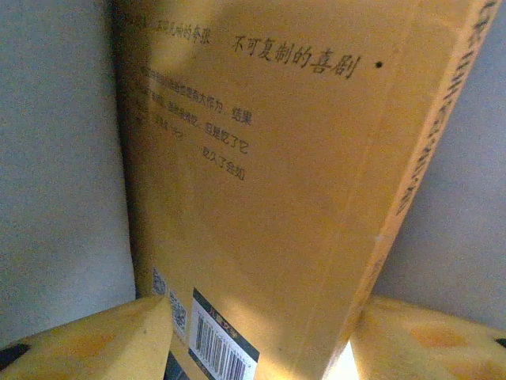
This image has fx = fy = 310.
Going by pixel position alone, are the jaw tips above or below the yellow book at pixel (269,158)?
below
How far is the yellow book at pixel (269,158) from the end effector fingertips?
approx. 49 millimetres
